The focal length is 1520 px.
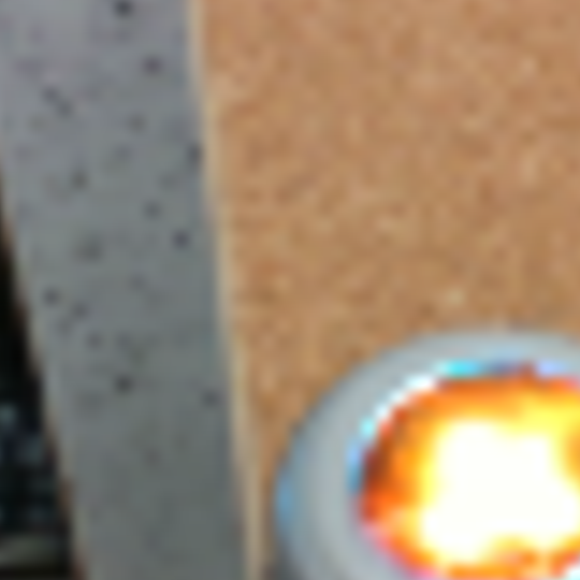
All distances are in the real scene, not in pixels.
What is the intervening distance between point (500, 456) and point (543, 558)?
0.018m

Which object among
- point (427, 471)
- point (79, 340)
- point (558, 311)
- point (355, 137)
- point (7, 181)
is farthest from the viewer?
point (79, 340)

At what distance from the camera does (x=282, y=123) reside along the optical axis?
1.139ft

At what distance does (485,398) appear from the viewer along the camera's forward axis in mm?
228

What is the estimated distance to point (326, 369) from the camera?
292 millimetres

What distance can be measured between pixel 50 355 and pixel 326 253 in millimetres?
980

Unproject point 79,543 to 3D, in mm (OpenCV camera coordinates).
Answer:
(-197, 238, 1424)

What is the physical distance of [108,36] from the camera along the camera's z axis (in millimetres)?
1095

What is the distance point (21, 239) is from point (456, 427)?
0.996 metres

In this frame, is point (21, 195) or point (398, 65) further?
point (21, 195)

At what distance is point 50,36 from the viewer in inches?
42.96

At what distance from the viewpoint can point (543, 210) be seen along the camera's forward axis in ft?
1.057

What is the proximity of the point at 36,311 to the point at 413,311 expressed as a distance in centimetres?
96.5

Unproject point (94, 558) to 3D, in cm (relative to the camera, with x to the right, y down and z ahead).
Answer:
(-18.6, 25.5, 144.0)

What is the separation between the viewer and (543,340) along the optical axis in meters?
0.240

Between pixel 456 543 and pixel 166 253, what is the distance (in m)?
1.027

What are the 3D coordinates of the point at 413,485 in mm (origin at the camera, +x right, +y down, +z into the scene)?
(18, 28, 217)

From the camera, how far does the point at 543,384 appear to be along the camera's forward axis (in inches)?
9.04

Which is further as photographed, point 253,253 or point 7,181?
point 7,181

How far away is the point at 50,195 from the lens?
3.852 ft

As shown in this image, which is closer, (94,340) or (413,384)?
(413,384)

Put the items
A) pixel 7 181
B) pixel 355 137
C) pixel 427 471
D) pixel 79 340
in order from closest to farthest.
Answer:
1. pixel 427 471
2. pixel 355 137
3. pixel 7 181
4. pixel 79 340

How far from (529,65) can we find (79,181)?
0.839 metres
